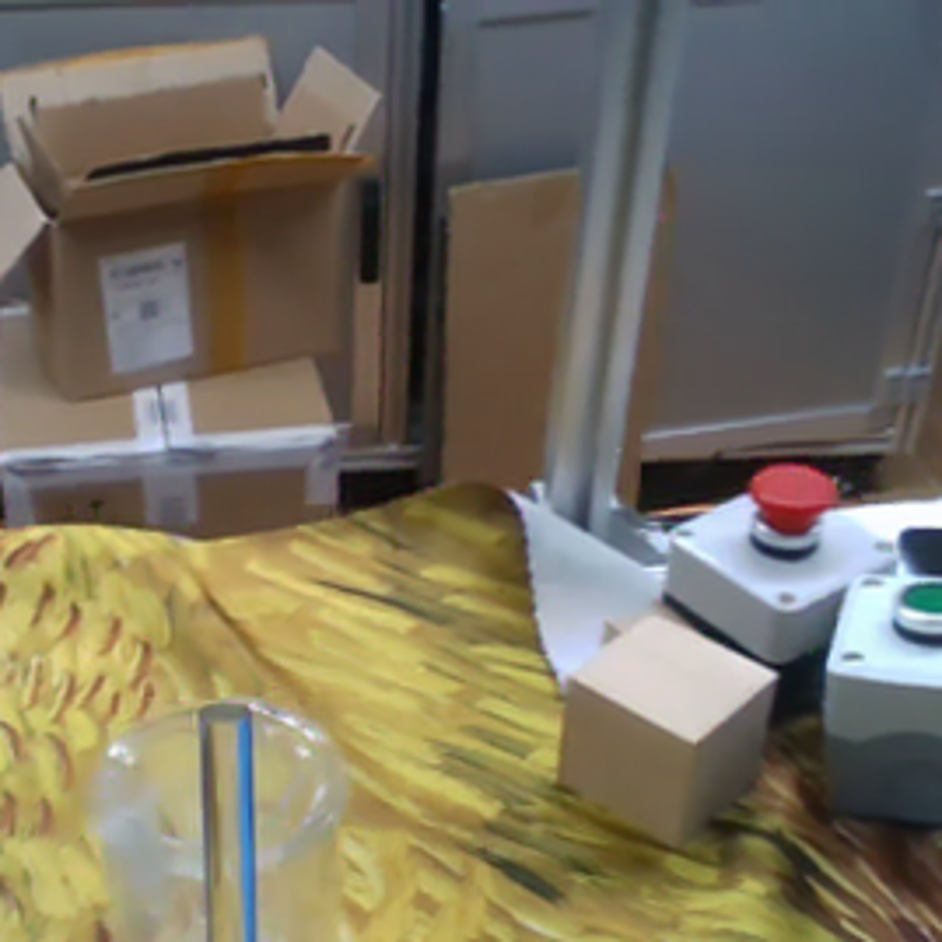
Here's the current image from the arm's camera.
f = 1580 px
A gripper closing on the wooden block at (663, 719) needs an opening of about 84 millimetres.
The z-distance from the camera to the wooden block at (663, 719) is 609 millimetres.
